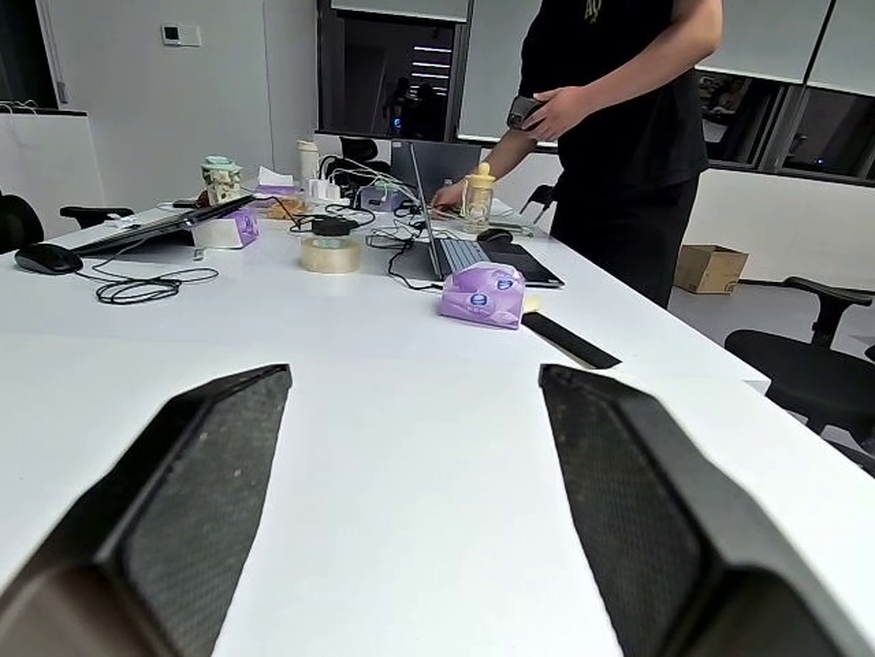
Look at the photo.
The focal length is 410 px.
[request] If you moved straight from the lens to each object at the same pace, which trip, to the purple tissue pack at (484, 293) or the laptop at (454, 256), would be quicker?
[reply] The purple tissue pack.
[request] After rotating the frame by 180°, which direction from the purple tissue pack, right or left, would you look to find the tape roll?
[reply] Right.
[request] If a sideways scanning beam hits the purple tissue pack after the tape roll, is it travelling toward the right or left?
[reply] Right.
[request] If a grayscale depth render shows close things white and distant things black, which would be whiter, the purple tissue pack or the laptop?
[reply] The purple tissue pack.
